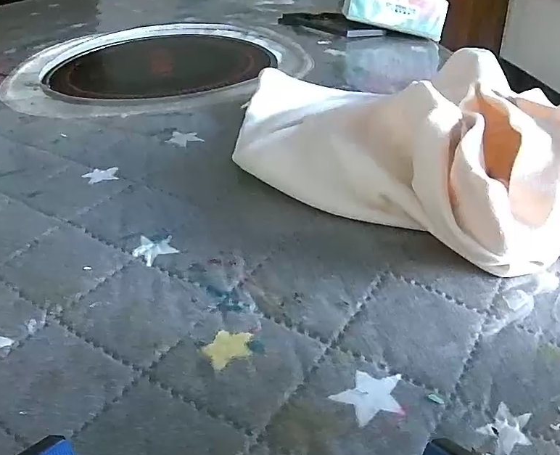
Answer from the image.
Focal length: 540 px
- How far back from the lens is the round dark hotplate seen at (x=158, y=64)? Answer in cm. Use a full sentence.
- The depth at the round dark hotplate seen at (x=158, y=64) is 52.5 cm.
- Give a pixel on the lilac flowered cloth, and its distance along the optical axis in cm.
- I can't tell, because I don't see any lilac flowered cloth.
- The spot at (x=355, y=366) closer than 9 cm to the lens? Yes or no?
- no
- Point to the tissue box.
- (x=399, y=4)
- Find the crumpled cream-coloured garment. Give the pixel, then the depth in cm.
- (x=442, y=163), 25.0 cm
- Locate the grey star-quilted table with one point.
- (x=102, y=310)
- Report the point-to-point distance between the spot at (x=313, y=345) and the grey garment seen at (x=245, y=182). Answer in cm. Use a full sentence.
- I'd need a view that shows the grey garment, and this one doesn't.
